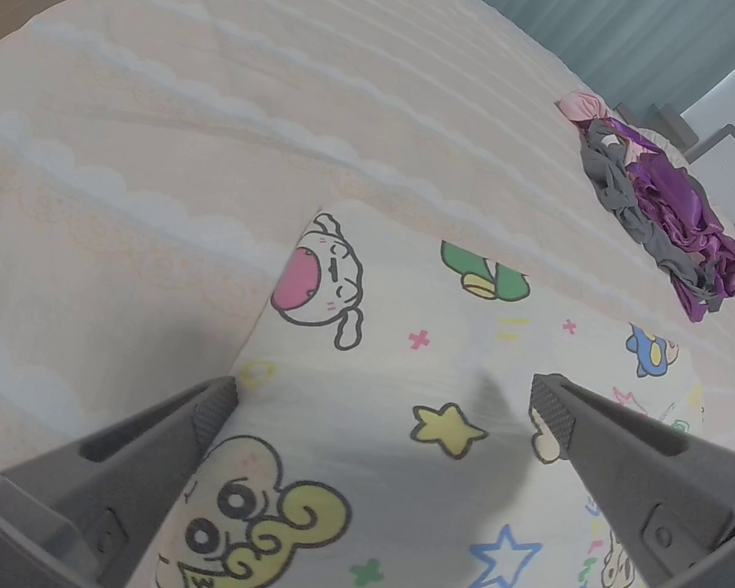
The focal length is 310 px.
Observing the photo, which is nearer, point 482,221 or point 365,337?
point 365,337

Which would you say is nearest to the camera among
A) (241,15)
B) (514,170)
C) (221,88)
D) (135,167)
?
(135,167)

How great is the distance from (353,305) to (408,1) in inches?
19.63

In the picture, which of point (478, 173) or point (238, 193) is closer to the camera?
point (238, 193)

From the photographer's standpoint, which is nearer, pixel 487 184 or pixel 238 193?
pixel 238 193

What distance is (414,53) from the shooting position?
254 millimetres

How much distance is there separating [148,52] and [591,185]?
1.516ft

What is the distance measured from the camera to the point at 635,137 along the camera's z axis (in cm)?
37.6

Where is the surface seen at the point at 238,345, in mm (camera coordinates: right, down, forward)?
(-42, 18, 101)

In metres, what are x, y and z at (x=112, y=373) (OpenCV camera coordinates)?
(-0.077, 0.027, 0.081)

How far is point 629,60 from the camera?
0.978 metres

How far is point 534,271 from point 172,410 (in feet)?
0.662

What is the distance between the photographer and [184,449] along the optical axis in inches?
2.84

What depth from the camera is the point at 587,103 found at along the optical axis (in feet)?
1.331

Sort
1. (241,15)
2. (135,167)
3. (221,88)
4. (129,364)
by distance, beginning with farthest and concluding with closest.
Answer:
(241,15), (221,88), (135,167), (129,364)

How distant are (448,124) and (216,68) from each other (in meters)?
0.173

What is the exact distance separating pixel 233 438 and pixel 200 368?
0.077 ft

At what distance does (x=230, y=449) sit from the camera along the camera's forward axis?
0.087m

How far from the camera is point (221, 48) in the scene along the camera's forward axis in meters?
0.148

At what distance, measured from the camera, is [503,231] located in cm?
19.2

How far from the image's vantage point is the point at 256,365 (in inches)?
3.95

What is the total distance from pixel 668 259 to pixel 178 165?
0.552 m

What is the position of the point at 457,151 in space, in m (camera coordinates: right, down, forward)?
(0.065, -0.102, 0.207)
